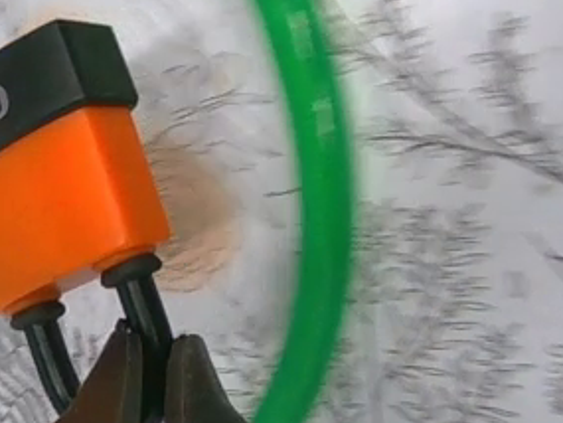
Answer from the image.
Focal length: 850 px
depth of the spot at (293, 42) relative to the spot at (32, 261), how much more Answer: by 3 cm
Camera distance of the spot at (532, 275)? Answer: Somewhere near 18 cm.
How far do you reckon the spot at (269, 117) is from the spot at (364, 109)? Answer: approx 2 cm
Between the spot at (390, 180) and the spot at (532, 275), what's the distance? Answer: Somewhere around 4 cm.
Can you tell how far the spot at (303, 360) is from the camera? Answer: Its depth is about 20 cm.
